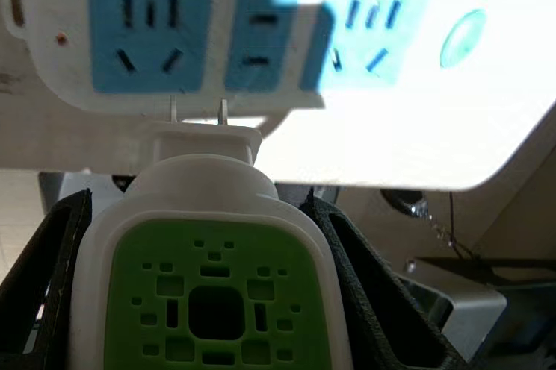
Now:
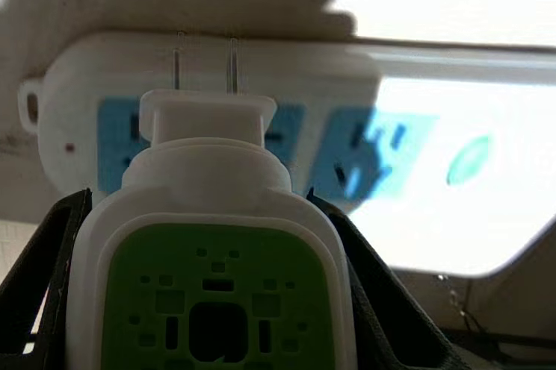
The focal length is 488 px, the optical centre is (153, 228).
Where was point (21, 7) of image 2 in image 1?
out of view
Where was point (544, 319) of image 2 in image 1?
[535, 253]
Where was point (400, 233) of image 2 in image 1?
[393, 145]
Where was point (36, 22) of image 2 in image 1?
out of view
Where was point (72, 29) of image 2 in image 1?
out of view
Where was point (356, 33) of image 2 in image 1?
out of view
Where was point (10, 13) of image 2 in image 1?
out of view
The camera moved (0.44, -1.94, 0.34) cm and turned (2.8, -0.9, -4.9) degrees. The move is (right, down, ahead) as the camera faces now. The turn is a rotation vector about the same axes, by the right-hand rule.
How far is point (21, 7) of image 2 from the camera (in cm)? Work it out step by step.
In image 1: out of view, so can't triangulate
Depth ≈ 15.3 cm
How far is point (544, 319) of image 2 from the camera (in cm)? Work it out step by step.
In image 1: (535, 253)
Lens distortion: too large to triangulate
Depth ≈ 114.2 cm
